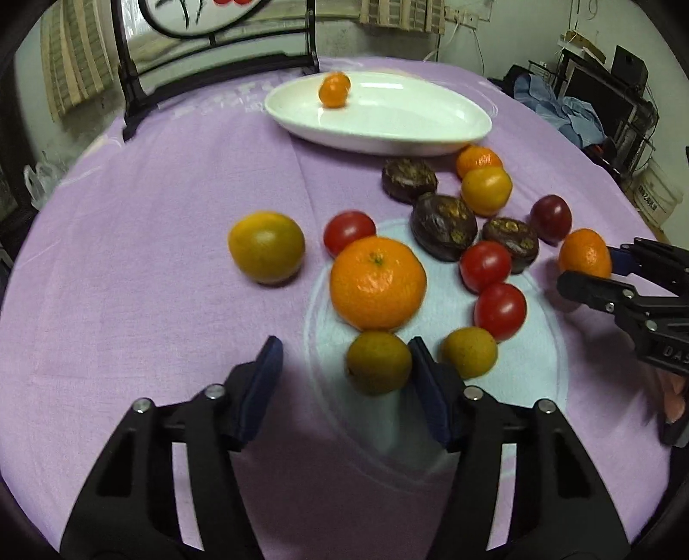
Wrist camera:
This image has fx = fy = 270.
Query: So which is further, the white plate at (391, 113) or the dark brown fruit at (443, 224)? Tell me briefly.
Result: The white plate, by depth.
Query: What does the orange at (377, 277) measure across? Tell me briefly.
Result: About 4.3 cm across.
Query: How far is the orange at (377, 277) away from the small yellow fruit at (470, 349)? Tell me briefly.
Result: It's about 5.3 cm.
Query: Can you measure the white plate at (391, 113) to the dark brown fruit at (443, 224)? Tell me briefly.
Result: They're about 21.1 cm apart.
